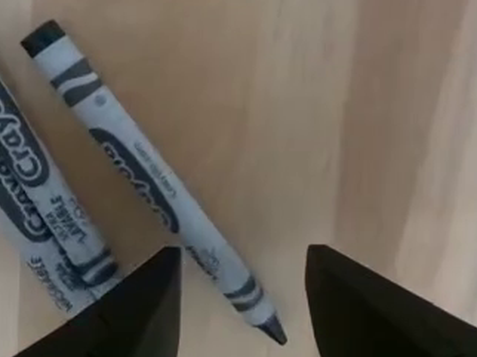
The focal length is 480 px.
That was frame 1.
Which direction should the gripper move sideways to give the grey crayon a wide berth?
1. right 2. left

1

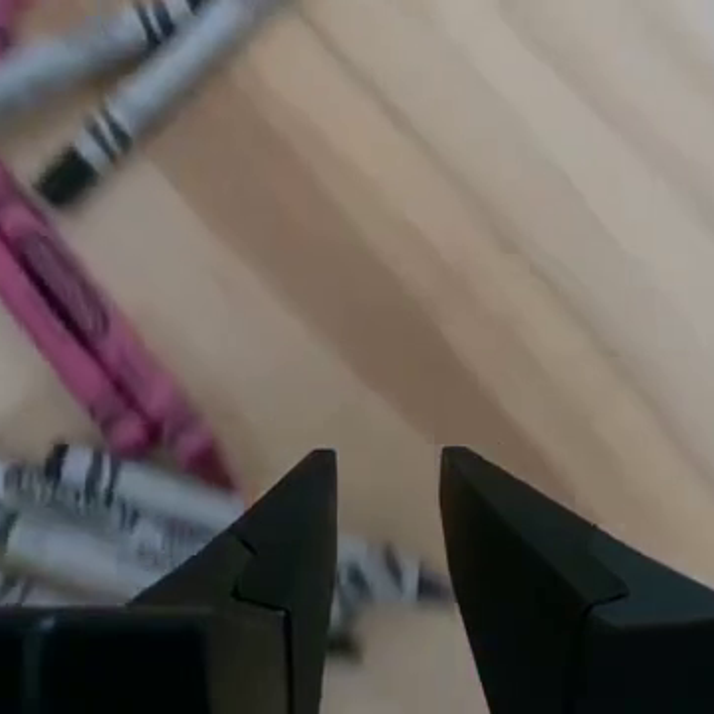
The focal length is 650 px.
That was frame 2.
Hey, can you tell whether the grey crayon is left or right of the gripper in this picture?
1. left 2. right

1

